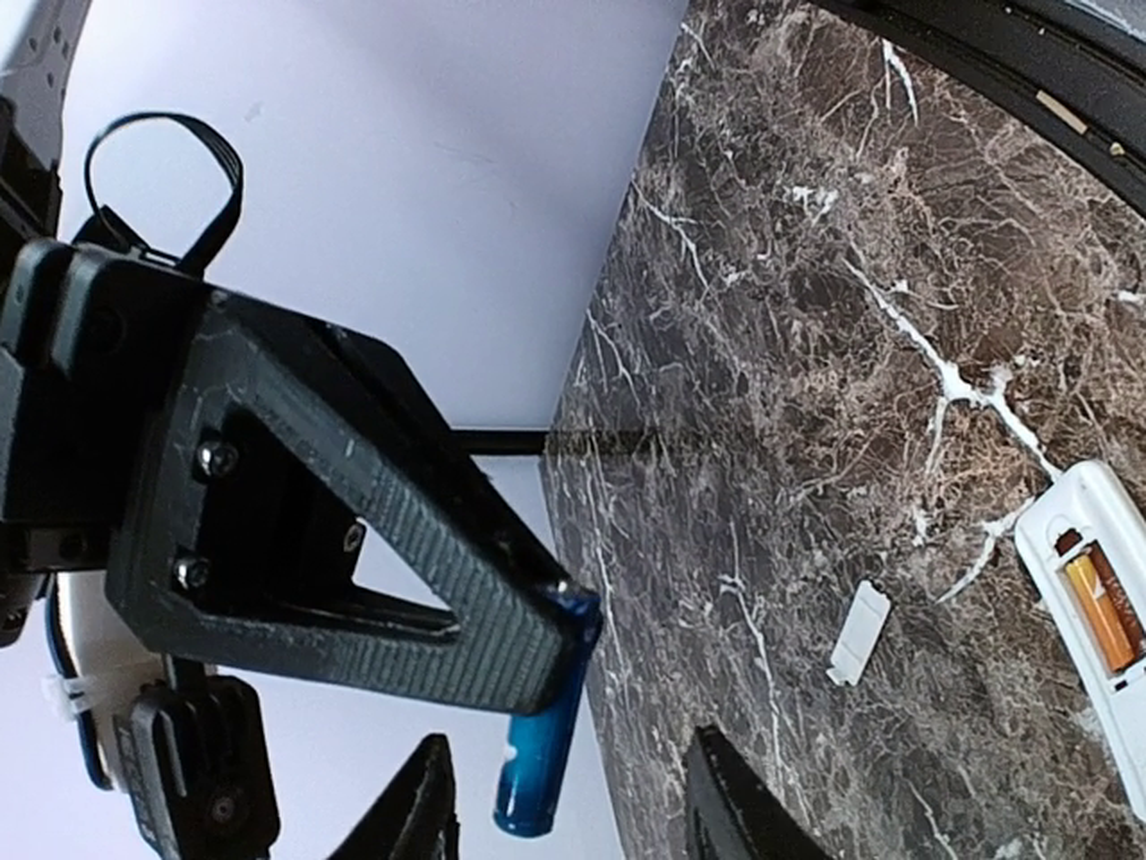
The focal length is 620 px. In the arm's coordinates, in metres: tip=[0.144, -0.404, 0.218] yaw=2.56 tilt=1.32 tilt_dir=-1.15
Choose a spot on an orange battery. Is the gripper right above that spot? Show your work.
Orange battery: pixel (1084, 577)
Where the gripper would land: (1120, 594)
Gap right in the image ≈ -0.008 m
Gap up in the image ≈ 0.008 m
Image right, in the arm's axes = (cos(yaw), sin(yaw)) = (cos(2.56), sin(2.56)) = (-0.836, 0.549)
Image up, in the arm's axes = (-sin(yaw), cos(yaw)) = (-0.549, -0.836)
Move = gap right · image right + gap up · image up = -0.008 · (-0.836, 0.549) + 0.008 · (-0.549, -0.836) = (0.002, -0.011) m
New position = tip + move = (0.144, -0.404) + (0.002, -0.011) = (0.146, -0.415) m
Length of the move = √(0.002² + (-0.011)²) = 0.011 m
Lined up (within 0.02 m)? 0.011 < 0.02, so yes
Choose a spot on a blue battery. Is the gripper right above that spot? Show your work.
Blue battery: pixel (530, 780)
Where the gripper would land: (1120, 594)
Gap right in the image ≈ 0.008 m, after correcting for the viewing angle (in raw pixels, the point is left of the landing spot)
Gap up in the image ≈ 0.001 m
Image right, in the arm's axes = (cos(yaw), sin(yaw)) = (cos(2.56), sin(2.56)) = (-0.836, 0.549)
Image up, in the arm's axes = (-sin(yaw), cos(yaw)) = (-0.549, -0.836)
Move = gap right · image right + gap up · image up = 0.008 · (-0.836, 0.549) + 0.001 · (-0.549, -0.836) = (-0.007, 0.004) m
New position = tip + move = (0.144, -0.404) + (-0.007, 0.004) = (0.137, -0.400) m
Length of the move = √((-0.007)² + 0.004²) = 0.008 m
Lined up (within 0.02 m)? 0.008 < 0.02, so yes
